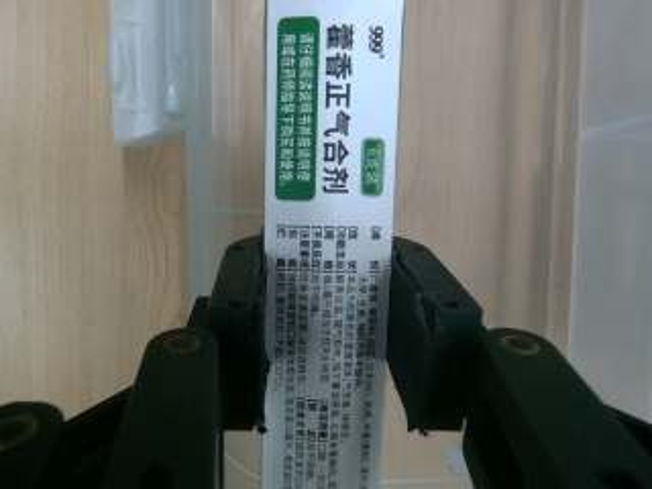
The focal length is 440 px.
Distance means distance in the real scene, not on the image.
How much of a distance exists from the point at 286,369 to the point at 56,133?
19.4 centimetres

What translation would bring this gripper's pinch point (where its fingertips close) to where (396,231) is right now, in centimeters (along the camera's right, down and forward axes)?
(3.9, -1.6, 13.0)

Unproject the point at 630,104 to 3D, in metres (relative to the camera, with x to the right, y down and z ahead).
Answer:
(0.165, -0.076, 0.256)

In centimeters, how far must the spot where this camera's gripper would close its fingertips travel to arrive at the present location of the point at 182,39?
8.2

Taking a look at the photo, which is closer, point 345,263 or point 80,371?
point 345,263

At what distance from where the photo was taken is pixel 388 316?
0.099 m

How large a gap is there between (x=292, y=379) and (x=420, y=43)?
202 millimetres

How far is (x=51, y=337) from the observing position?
22.1 cm

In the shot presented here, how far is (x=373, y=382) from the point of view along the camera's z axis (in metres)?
0.101

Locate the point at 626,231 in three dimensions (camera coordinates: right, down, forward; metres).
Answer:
(0.166, -0.007, 0.261)

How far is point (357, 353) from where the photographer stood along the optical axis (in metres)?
0.100

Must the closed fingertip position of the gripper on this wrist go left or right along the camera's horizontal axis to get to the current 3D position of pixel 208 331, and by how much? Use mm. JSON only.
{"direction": "left", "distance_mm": 18}

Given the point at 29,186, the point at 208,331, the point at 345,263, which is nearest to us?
the point at 208,331

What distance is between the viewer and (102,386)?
22.7 cm

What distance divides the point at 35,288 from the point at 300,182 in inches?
7.73

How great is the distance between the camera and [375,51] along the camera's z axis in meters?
0.092

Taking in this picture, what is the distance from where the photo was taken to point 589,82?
0.828ft

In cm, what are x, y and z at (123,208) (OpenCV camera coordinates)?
(-10.6, -1.9, 22.2)

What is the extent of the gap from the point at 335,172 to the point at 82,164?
18.0cm

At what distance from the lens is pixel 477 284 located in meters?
0.251

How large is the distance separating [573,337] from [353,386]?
209mm

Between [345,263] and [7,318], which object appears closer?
[345,263]

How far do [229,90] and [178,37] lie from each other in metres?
0.100

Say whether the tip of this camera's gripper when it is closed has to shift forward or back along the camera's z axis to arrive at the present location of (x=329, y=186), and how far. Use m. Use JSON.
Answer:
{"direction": "back", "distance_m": 0.018}

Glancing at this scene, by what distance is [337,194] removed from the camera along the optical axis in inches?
3.75

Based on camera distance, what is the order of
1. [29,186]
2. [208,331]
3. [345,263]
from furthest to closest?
[29,186]
[345,263]
[208,331]

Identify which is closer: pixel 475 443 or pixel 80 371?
pixel 475 443
